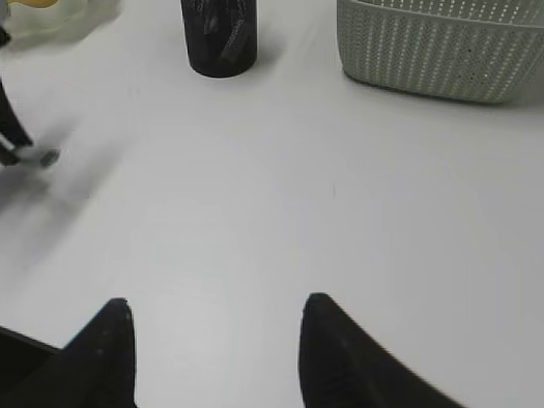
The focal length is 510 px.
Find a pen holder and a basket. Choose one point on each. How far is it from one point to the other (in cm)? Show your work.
Pen holder: pixel (220, 37), depth: about 49.6 cm
Basket: pixel (451, 46), depth: about 42.7 cm
Gap across the image: about 19.6 cm
Depth gap = 49.6 - 42.7 = 6.9 cm
Total distance = sqrt(gap across the image^2 + depth gap^2) = sqrt(19.6^2 + 6.9^2) = 20.8 cm
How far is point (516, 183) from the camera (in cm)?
41.3
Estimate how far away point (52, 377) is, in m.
0.08
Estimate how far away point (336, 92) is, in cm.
49.7
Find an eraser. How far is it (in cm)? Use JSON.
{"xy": [36, 157], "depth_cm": 47.8}
